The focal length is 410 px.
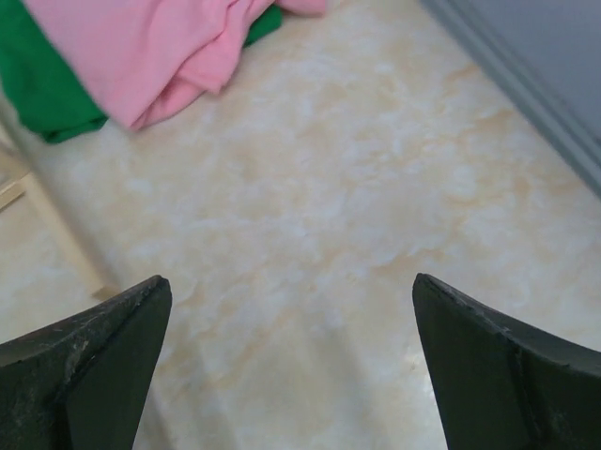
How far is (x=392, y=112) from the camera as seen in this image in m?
0.333

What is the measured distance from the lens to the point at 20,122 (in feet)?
1.111

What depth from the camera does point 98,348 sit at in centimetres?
9.4

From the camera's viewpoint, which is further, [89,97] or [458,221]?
[89,97]

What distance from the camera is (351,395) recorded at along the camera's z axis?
0.839 ft

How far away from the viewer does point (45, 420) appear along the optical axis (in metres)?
0.075

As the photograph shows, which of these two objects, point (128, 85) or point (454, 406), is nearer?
point (454, 406)

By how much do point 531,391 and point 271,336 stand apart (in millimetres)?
215

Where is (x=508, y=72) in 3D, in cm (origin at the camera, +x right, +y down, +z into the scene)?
(17.8, -13.1, 34.5)

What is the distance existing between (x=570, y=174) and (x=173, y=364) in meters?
0.315

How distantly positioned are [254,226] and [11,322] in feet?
0.640

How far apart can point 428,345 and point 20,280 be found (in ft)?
1.038

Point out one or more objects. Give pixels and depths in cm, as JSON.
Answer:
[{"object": "pink cloth", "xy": [157, 48], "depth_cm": 34.3}]

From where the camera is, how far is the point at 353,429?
0.813 feet

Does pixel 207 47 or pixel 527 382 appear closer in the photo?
pixel 527 382

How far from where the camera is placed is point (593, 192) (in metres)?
0.289

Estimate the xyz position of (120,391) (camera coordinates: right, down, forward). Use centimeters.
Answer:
(-4.7, 4.4, 10.6)

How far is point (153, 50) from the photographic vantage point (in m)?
0.344
